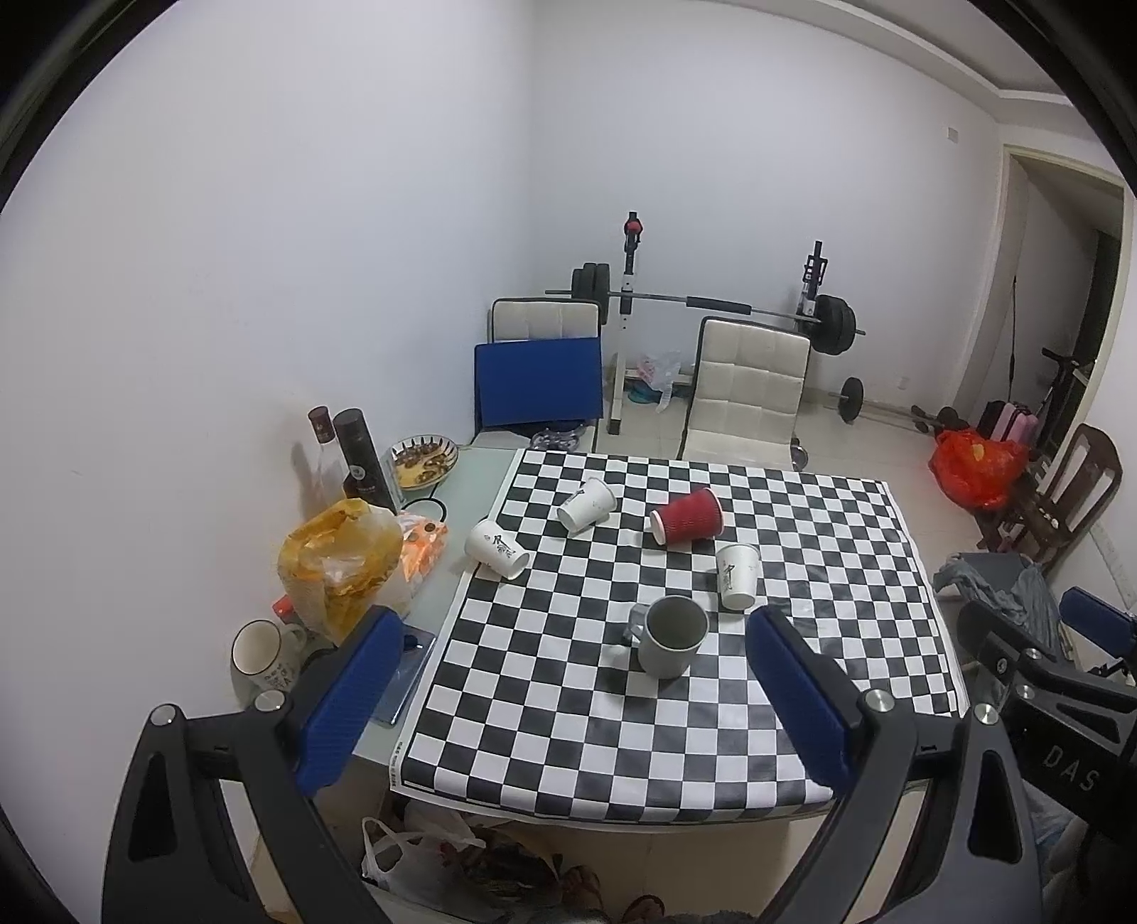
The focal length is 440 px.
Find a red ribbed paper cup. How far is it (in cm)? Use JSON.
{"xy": [686, 516], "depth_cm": 71.6}
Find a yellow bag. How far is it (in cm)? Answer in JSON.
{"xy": [340, 562], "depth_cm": 42.9}
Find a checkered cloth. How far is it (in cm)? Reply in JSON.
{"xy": [818, 569], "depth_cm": 69.6}
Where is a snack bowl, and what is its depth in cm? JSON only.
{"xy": [425, 460], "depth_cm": 91.0}
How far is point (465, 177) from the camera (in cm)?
107.6
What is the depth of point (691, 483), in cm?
87.5
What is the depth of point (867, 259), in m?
1.911
